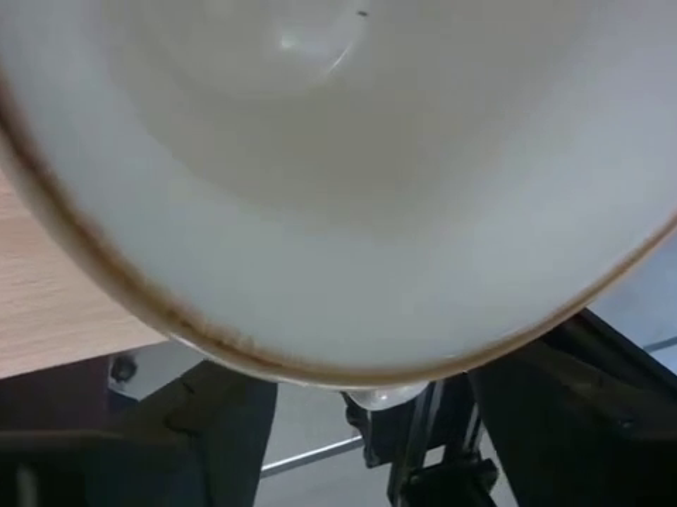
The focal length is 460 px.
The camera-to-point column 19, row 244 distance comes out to 147 mm.
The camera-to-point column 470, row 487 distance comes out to 394 mm.
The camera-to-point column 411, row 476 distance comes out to 390 mm.
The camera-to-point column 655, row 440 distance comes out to 54 mm.
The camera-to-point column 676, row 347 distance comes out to 2240 mm.
